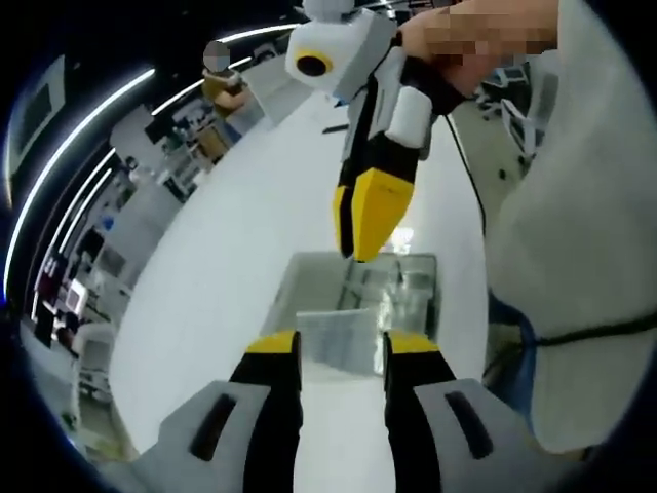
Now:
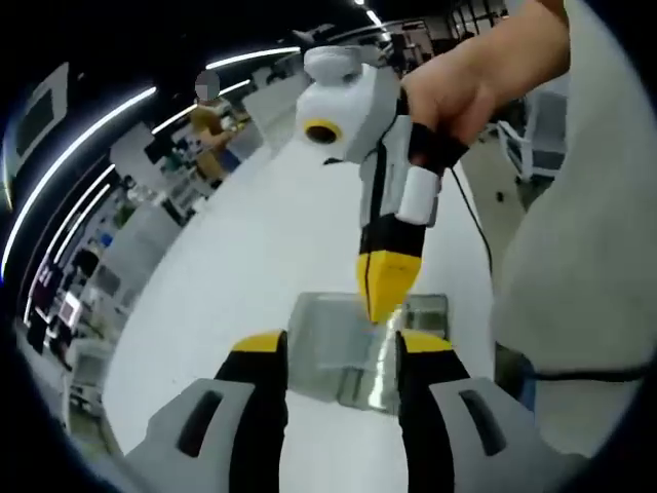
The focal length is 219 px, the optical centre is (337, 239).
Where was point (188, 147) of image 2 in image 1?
[189, 126]
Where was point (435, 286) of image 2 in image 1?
[426, 244]
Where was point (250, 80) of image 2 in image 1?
[252, 57]
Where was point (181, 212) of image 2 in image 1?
[183, 189]
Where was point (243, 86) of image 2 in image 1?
[245, 63]
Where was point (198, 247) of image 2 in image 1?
[198, 218]
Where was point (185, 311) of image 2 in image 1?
[184, 280]
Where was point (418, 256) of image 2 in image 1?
moved
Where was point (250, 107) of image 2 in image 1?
[251, 81]
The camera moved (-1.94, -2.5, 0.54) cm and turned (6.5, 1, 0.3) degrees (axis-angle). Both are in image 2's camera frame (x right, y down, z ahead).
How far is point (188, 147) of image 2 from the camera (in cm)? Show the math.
Same point in image 1: (189, 126)
Lens distortion: too large to triangulate
Estimated depth ~ 327.5 cm
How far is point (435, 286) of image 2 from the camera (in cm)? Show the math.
Same point in image 1: (426, 244)
Lens distortion: too large to triangulate
Estimated depth ~ 32.3 cm
